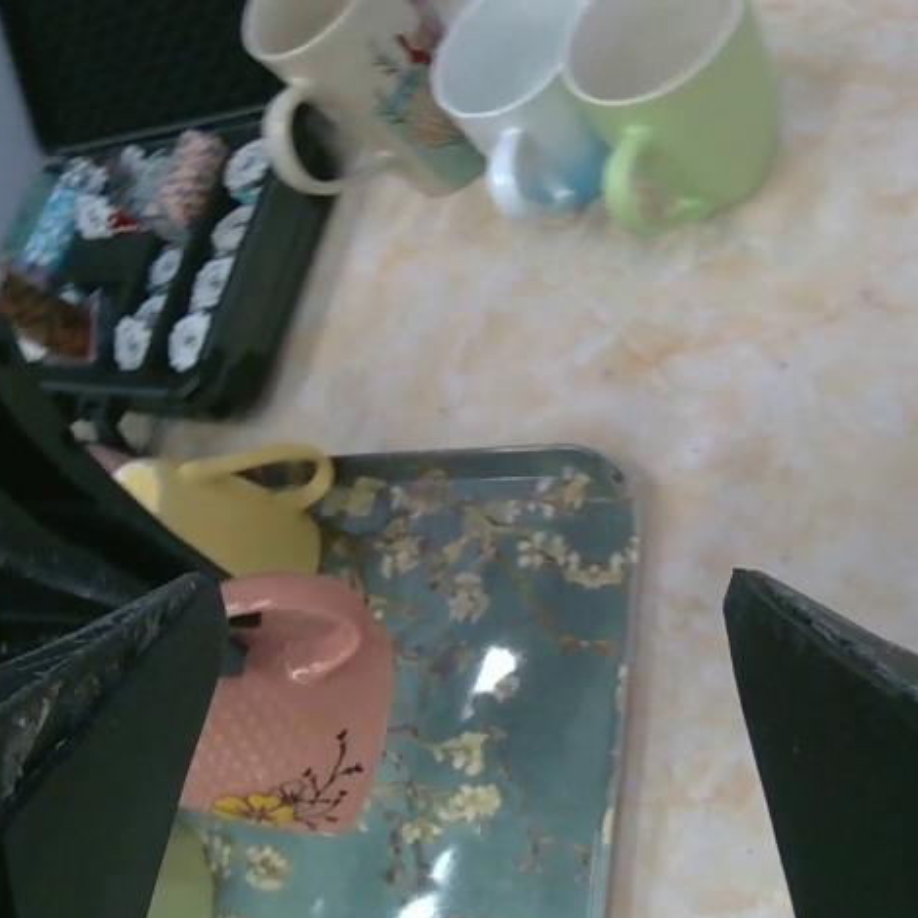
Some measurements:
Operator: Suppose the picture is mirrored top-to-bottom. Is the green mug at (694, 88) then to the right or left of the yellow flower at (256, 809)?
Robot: right
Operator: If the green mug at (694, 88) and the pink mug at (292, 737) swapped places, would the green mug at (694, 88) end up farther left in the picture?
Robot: yes
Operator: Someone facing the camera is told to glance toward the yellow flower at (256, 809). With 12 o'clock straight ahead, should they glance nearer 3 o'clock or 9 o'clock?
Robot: 3 o'clock
